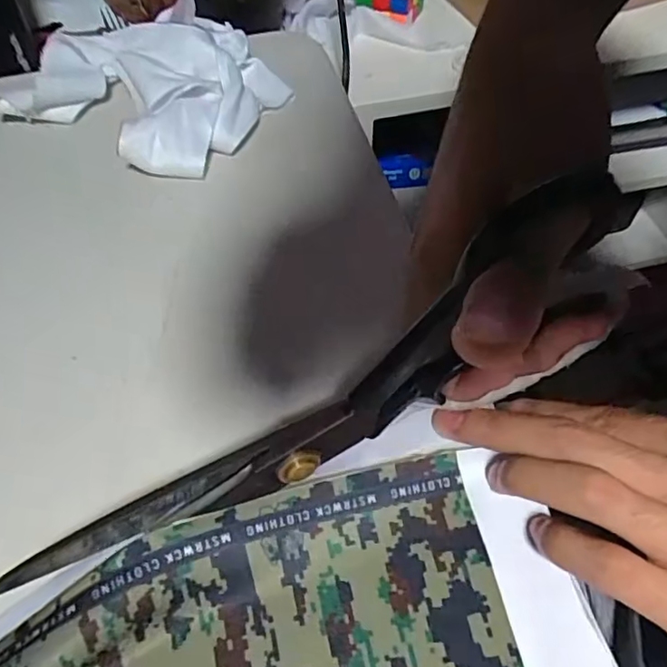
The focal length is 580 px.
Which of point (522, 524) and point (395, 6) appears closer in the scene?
point (522, 524)

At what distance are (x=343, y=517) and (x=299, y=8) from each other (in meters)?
0.55

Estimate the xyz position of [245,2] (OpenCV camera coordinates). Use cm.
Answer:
(-7.6, -28.2, 51.3)

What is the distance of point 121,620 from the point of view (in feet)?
0.61

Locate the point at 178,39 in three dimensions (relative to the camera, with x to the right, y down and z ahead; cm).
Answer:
(-9.5, -17.9, 36.4)

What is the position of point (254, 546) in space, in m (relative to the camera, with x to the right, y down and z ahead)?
(-0.029, 0.077, 0.205)

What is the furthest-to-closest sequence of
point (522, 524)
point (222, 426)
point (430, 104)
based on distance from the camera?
point (430, 104)
point (222, 426)
point (522, 524)

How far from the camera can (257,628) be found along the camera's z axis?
0.646 feet

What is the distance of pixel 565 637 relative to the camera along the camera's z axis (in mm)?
192

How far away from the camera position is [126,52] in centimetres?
37.3

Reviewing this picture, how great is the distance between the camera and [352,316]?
0.27 m

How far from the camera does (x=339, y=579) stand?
206 millimetres

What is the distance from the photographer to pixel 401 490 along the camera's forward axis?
0.22 metres

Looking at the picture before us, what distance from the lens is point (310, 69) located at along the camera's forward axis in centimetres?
39.3

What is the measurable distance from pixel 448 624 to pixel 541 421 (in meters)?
0.08

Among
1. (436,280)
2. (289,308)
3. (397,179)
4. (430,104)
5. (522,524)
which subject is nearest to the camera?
(436,280)

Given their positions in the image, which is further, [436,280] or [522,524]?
[522,524]

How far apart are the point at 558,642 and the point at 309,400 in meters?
0.13

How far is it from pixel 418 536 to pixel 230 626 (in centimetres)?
7.4

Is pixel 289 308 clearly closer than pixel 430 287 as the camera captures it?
No

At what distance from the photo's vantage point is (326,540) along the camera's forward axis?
0.691 feet

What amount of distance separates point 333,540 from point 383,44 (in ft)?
1.77

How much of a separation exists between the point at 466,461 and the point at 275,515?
7.6cm
